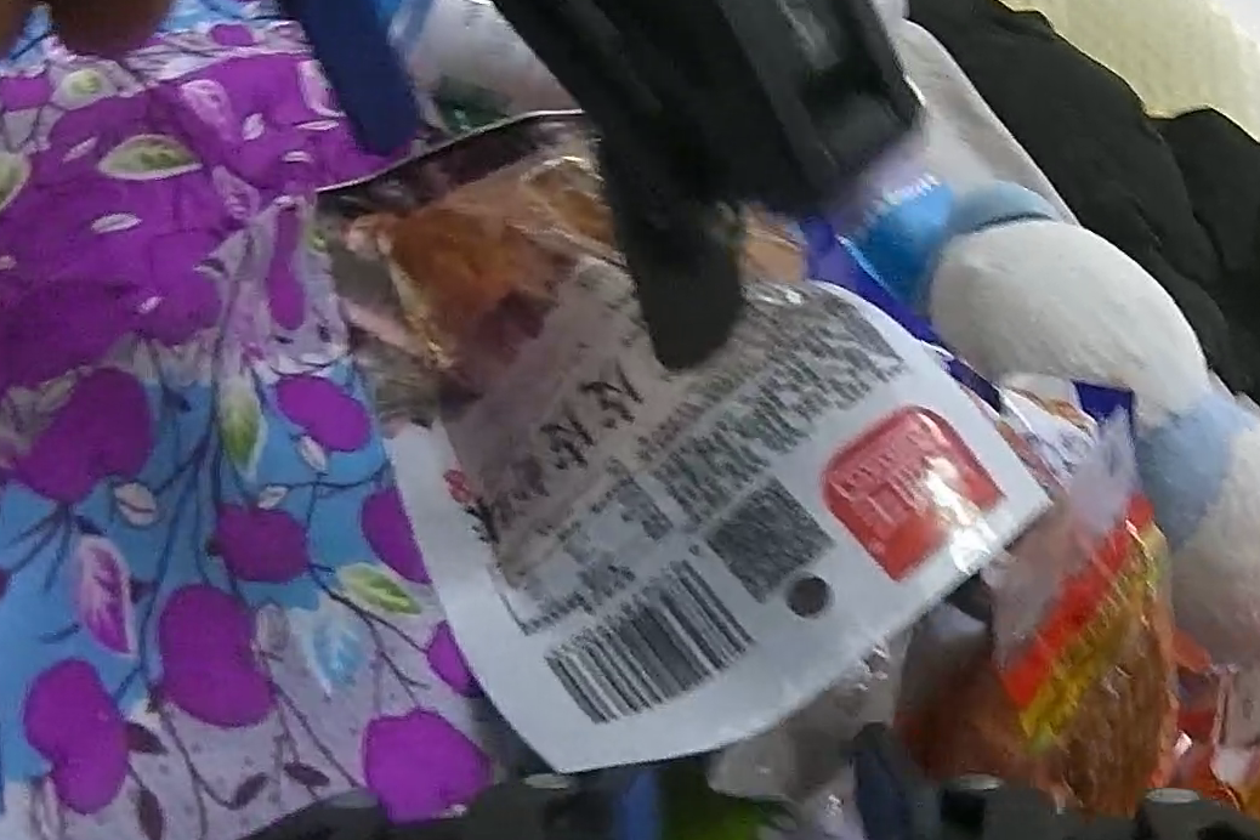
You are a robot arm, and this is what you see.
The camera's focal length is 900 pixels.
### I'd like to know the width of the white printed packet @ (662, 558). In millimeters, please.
~108 millimeters

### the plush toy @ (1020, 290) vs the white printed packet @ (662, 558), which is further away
the plush toy

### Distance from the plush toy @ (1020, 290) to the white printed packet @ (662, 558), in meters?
~0.241 meters

